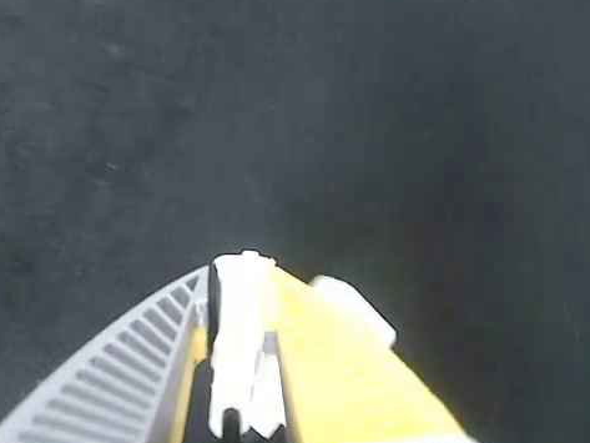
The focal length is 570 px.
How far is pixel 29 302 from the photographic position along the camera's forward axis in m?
0.18

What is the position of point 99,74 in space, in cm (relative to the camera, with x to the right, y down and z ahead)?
(-6.6, -4.9, 18.5)

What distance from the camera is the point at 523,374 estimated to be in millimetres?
242

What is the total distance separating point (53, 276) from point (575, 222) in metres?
0.21

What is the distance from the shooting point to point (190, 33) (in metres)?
0.20

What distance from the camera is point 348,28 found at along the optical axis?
0.22 metres

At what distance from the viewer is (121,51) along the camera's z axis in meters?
0.19

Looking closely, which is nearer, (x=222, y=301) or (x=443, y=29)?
(x=222, y=301)

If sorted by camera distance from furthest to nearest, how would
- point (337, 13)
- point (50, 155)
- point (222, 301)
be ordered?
point (337, 13), point (50, 155), point (222, 301)

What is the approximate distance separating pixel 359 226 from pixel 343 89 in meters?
0.05

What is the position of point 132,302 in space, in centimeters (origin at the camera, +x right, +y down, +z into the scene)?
(-5.5, 2.7, 18.9)

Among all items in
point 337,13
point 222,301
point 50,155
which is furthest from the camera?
point 337,13

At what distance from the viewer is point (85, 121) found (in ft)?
0.60

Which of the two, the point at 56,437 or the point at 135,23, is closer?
the point at 56,437

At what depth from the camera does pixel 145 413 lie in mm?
83

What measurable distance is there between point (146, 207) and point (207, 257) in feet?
0.09

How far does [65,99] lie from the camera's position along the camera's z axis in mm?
181

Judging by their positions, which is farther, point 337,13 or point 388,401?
point 337,13

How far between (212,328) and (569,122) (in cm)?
19.8

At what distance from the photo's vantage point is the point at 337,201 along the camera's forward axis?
0.702ft

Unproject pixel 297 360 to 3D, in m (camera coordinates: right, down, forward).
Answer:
(0.000, 0.024, 0.101)

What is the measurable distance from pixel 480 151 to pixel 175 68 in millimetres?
126

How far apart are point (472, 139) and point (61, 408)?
0.639 feet
